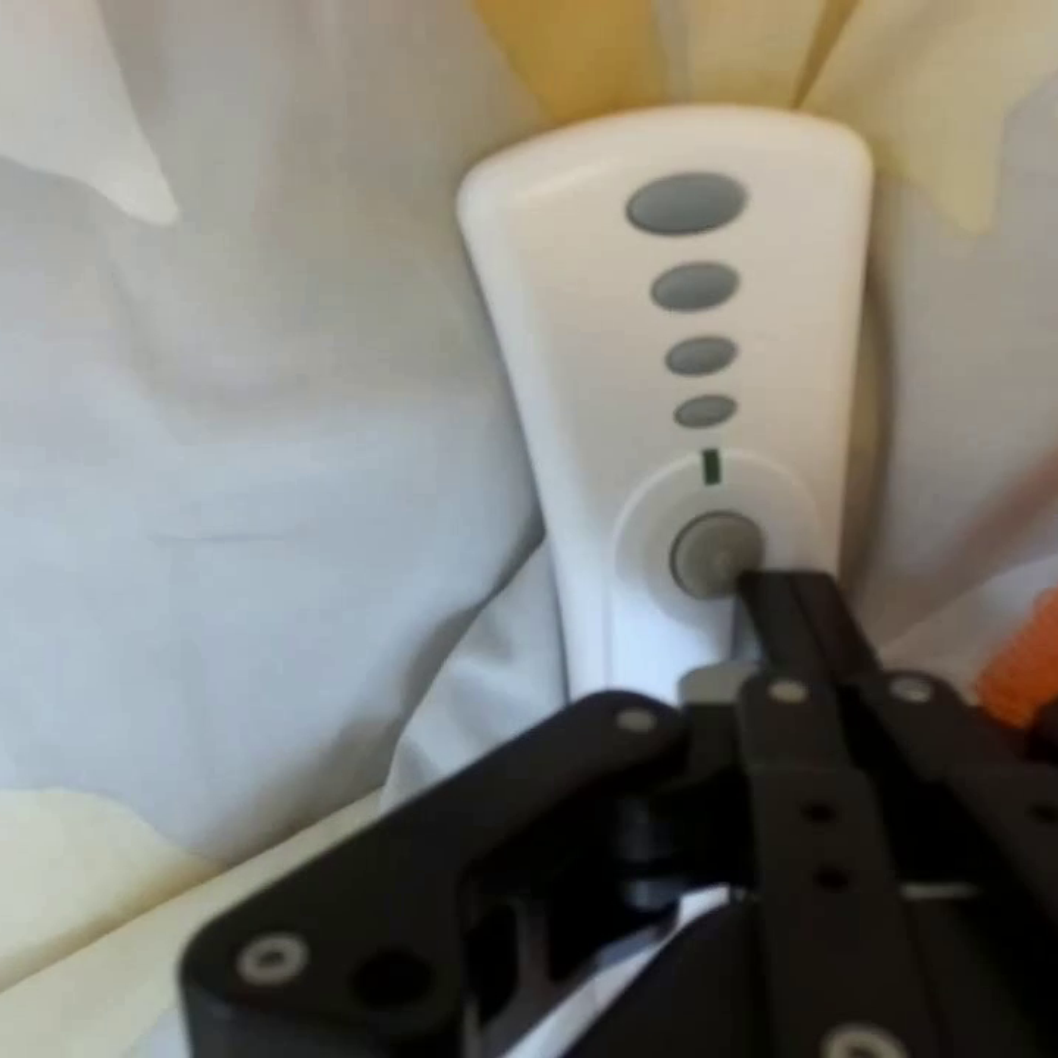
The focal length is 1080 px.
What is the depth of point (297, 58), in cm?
14.9
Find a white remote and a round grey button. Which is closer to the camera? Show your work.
White remote: pixel (666, 222), depth: about 14.2 cm
Round grey button: pixel (717, 548), depth: about 16.5 cm
Compare the depths: 14.2 < 16.5
Closer: white remote
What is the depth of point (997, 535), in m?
0.164
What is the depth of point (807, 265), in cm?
14.6
